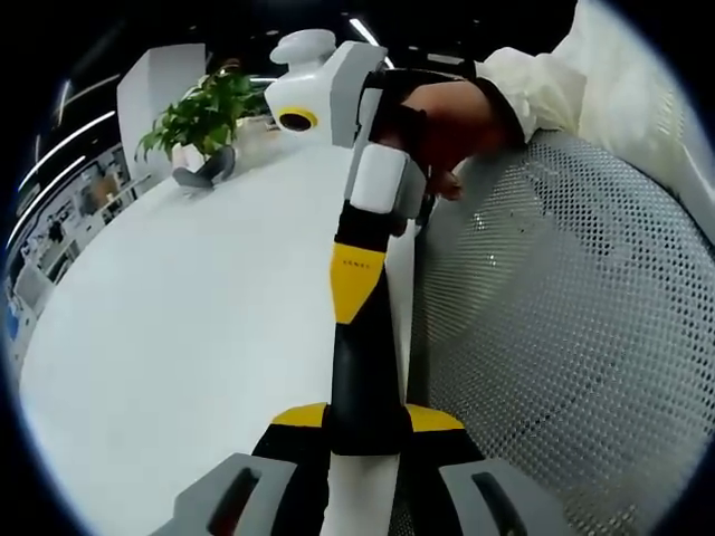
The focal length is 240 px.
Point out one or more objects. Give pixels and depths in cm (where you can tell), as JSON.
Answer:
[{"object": "potted plant", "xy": [200, 117], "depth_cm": 35.4}, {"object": "white worktop", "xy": [200, 325], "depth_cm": 16.4}, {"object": "white sleeve", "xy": [591, 78]}]

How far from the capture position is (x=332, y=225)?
0.266 metres

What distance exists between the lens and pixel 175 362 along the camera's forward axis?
13.6 centimetres

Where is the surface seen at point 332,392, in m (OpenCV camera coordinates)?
(-0.019, 0.055, 0.112)

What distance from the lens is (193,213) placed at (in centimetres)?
33.5

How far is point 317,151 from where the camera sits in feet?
1.881

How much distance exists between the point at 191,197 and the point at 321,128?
49.1 centimetres

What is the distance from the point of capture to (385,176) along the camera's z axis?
9.6 centimetres

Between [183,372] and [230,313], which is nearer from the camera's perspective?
[183,372]

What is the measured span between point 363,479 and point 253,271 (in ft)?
0.653

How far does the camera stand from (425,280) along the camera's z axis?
19.9 cm

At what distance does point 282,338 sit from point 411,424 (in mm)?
110

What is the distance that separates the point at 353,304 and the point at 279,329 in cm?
7.4

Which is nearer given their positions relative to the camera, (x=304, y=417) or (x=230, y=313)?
(x=304, y=417)

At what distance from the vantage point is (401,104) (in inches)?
3.68

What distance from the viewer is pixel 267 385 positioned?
13.2 cm

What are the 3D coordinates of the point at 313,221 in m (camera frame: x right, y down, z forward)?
(-0.068, -0.078, 0.274)

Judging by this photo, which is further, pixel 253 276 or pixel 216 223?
pixel 216 223
